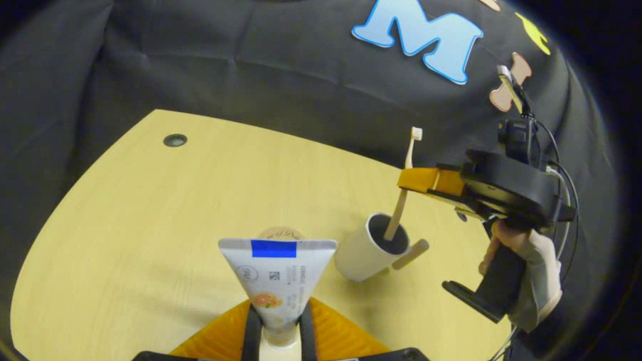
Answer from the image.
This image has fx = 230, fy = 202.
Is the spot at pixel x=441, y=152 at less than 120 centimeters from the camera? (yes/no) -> yes
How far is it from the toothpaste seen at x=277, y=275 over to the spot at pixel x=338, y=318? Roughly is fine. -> ~5 centimeters
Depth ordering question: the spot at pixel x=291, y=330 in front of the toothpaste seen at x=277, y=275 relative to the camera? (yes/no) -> no
